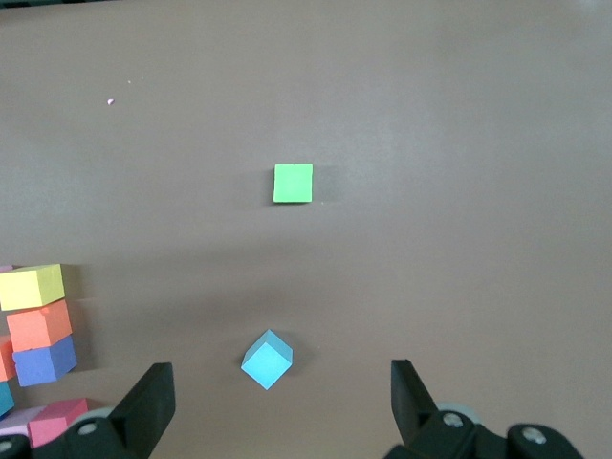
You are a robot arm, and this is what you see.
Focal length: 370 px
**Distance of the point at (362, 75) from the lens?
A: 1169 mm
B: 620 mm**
B

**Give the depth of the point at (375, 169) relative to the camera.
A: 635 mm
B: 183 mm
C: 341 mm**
A

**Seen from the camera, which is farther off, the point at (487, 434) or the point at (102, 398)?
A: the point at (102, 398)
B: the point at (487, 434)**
A

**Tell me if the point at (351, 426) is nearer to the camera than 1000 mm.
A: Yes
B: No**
A

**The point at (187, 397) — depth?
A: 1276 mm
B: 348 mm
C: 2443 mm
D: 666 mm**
D

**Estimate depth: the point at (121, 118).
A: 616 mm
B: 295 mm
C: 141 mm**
A

